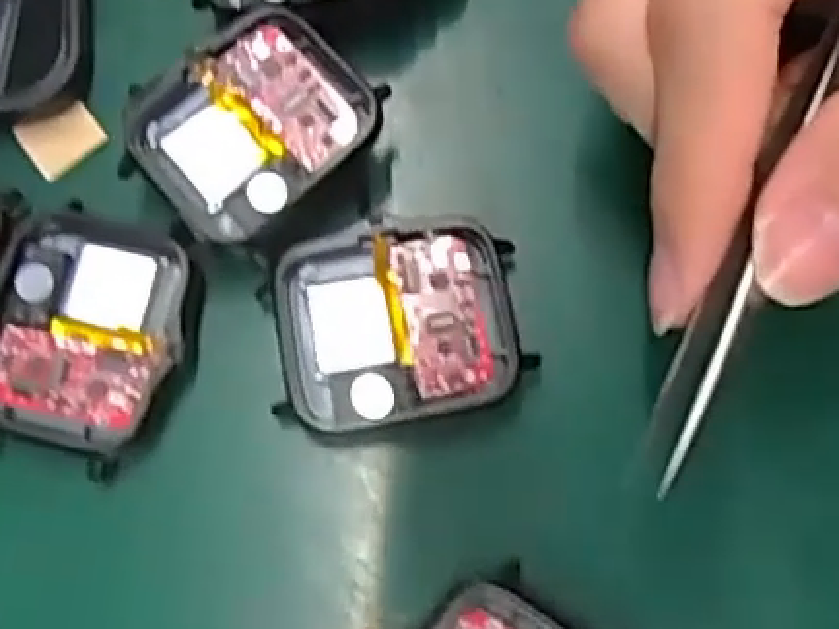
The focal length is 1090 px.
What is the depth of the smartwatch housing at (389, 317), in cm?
20.4
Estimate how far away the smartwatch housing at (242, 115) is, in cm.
21.3
